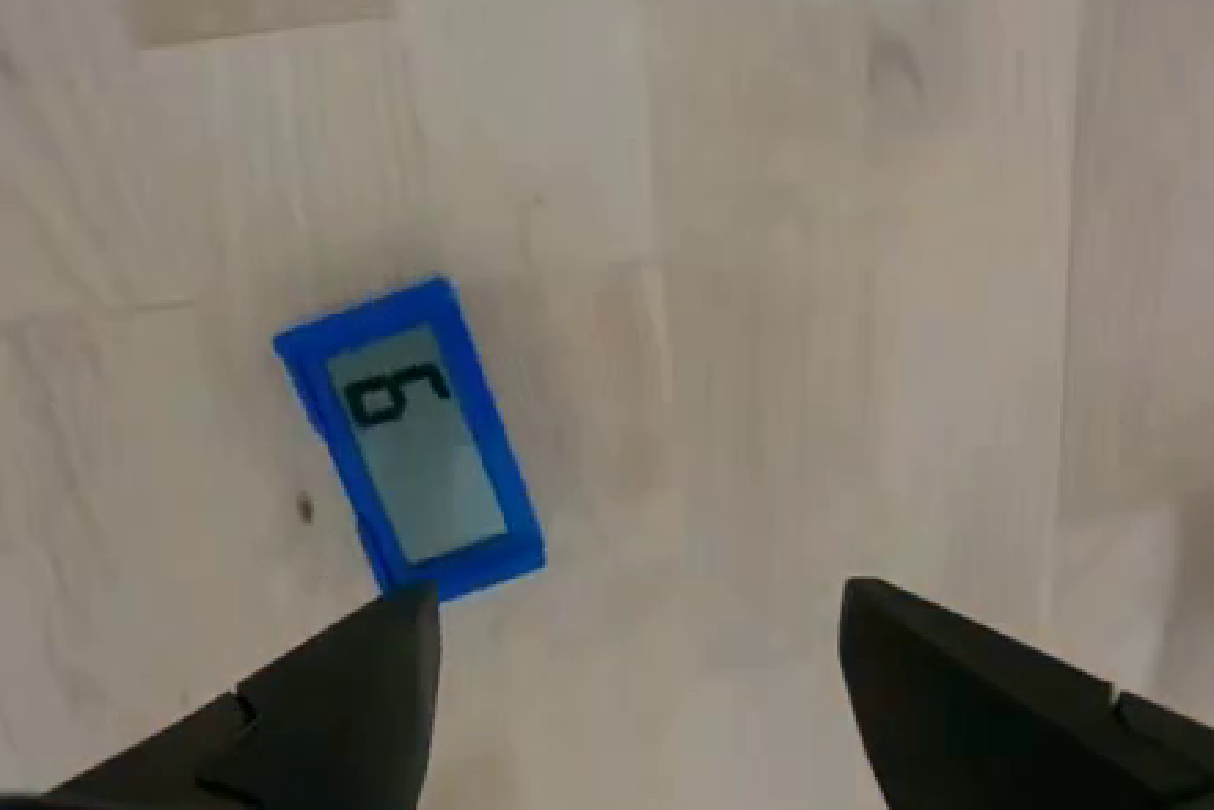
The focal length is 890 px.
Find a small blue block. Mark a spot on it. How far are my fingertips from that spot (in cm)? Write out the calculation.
Where the fingertips would meet: at (638, 617), depth: about 10.9 cm
Small blue block: at (403, 442), depth: about 17.2 cm
Ahead = object depth - fingertip depth = 17.2 - 10.9 = 6.3 cm
Right of the fingertips: about -3.9 cm
Down from the fingertips: about -2.3 cm
Distance = sqrt(ahead^2 + right^2 + down^2) = sqrt(6.3^2 + (-3.9)^2 + (-2.3)^2) = 7.8 cm
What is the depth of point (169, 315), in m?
0.17
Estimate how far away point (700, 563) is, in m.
0.20
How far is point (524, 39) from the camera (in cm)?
16.8
